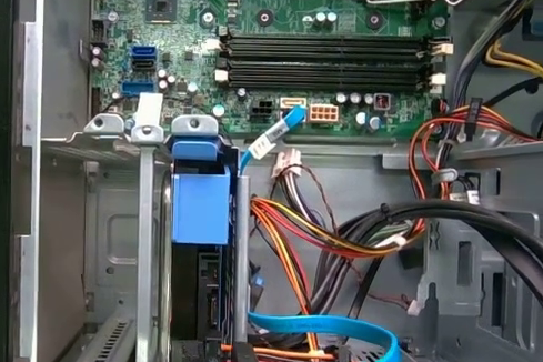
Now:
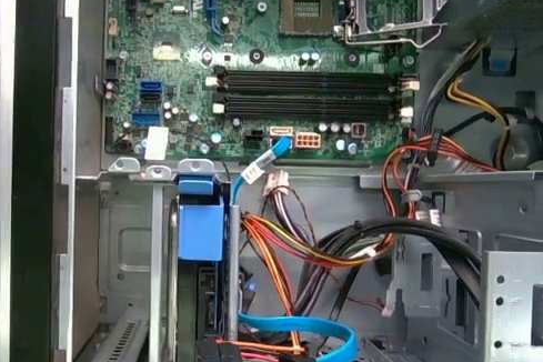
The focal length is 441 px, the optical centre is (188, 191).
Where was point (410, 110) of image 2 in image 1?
[442, 77]
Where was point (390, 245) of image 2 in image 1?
[421, 233]
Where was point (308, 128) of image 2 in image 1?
[323, 99]
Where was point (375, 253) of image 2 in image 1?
[405, 241]
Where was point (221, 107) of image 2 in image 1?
[224, 74]
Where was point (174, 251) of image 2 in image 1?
[168, 233]
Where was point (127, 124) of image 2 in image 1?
[116, 95]
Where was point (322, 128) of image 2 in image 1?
[340, 99]
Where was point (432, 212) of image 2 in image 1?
[470, 194]
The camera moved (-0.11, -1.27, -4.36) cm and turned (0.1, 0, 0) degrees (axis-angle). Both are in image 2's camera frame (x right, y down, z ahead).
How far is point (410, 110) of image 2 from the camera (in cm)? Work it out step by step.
Same point in image 1: (442, 77)
Lens distortion: small
Without the rotation = (442, 77) rotated by (-0.1, 0, 0) degrees = (442, 78)
Parallax in x = 442 − 410 = 32 px
Pixels from centre = 442 − 188 = 254 px
Depth = (focal length × move right − pixels from centre × move ahead) ÷ parallax = (441 × (-0.11) − 254 × (-4.36)) ÷ 32 = (-48.51 − (-1107.44)) ÷ 32 = 1058.93 ÷ 32 = 33.1 cm
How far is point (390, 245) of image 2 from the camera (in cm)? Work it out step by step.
Same point in image 1: (421, 233)
Lens distortion: small
Without the rotation = (421, 233) rotated by (-0.1, 0, 0) degrees = (421, 234)
Parallax in x = 421 − 390 = 31 px
Pixels from centre = 421 − 188 = 233 px
Depth = (focal length × move right − pixels from centre × move ahead) ÷ parallax = (441 × (-0.11) − 233 × (-4.36)) ÷ 31 = (-48.51 − (-1015.88)) ÷ 31 = 967.37 ÷ 31 = 31.2 cm
